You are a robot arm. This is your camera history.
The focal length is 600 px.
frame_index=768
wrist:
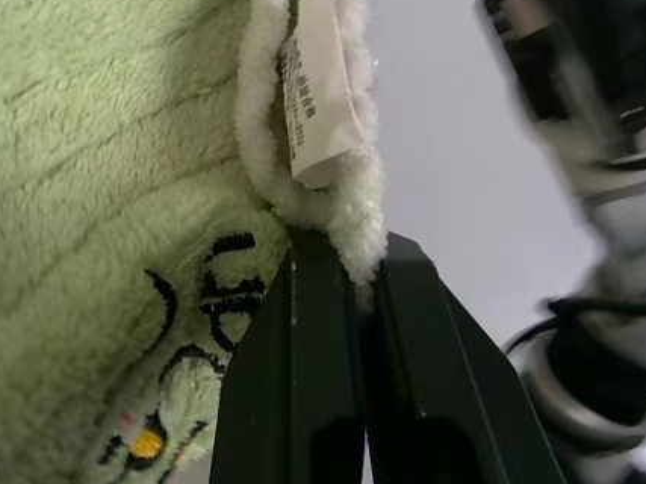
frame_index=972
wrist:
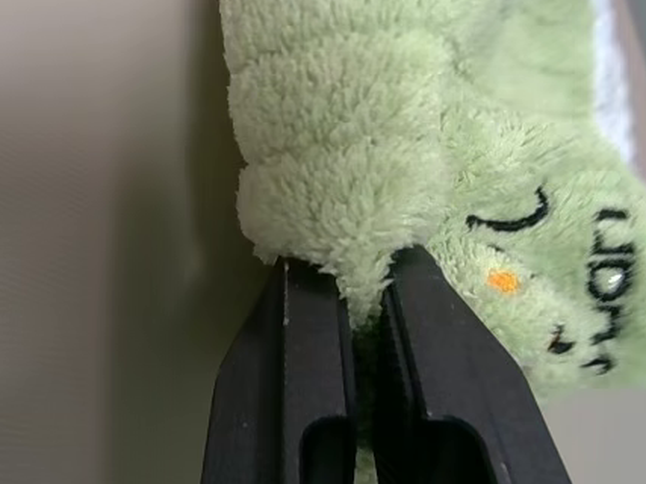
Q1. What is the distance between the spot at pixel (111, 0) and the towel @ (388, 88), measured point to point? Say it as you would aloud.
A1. Five centimetres.

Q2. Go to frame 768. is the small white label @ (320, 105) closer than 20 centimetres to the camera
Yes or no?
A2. Yes.

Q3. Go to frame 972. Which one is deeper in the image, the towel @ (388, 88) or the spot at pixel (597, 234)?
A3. The spot at pixel (597, 234).

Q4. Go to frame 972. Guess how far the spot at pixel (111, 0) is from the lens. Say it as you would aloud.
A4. Ten centimetres.

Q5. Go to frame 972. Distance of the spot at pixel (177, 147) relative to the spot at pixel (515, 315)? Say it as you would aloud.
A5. Six centimetres.

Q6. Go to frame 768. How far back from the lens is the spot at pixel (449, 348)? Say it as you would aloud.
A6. Seven centimetres.

